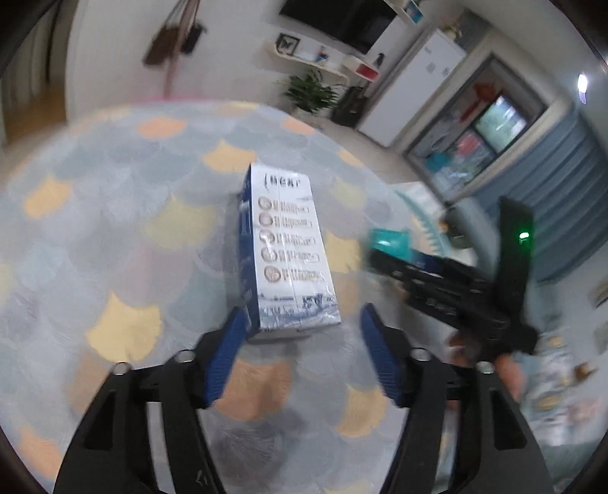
Given pixel (x=424, y=174) and pixel (x=245, y=244), return the one closer to the camera. Pixel (x=245, y=244).
Tell me the distance between the camera and pixel (x=244, y=206). 17cm.
Estimate the real-world distance between pixel (x=207, y=124) and pixel (x=245, y=244). 18cm.
Is the distance from the camera to pixel (x=166, y=200) greater than the distance to pixel (x=340, y=106)? No.
Tell me the distance between the camera and pixel (x=207, y=124). 23cm.
